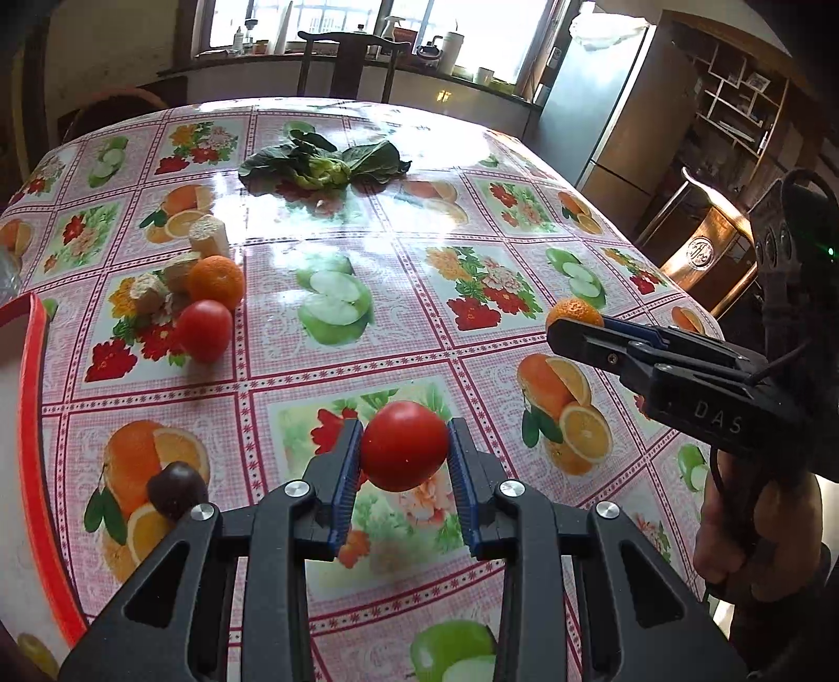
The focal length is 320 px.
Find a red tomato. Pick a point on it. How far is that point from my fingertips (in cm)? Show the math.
Where the fingertips would meet: at (402, 428), depth ~ 13.1 cm
Red tomato: at (404, 445), depth ~ 10.3 cm
Ahead = object depth - fingertip depth = 10.3 - 13.1 = -2.8 cm
Right of the fingertips ~ 0.1 cm
Down from the fingertips ~ -0.1 cm
Distance = sqrt(ahead**2 + right**2 + down**2) = sqrt((-2.8)**2 + 0.1**2 + (-0.1)**2) = 2.8 cm
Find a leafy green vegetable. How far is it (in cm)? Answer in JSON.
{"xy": [325, 160], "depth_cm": 25.7}
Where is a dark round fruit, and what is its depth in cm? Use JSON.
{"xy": [176, 489], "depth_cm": 9.6}
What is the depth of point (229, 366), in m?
0.157
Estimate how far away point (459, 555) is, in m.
0.125
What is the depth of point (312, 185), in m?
0.269
